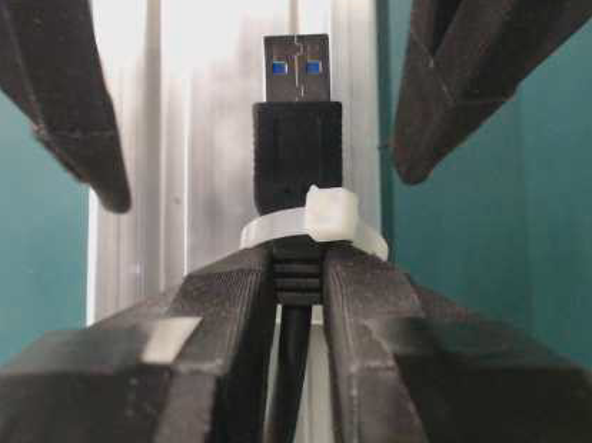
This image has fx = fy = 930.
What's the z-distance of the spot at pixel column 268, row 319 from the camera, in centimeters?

Looks like 14.0cm.

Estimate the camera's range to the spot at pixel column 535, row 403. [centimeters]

8.2cm or so.

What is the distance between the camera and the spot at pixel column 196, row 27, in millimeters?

It's 212mm away.

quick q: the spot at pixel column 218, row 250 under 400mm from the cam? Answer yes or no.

yes

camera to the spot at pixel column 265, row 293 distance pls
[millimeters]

The depth is 133mm.

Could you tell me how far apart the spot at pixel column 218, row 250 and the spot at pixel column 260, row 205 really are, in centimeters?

About 6.2cm, straight-line.

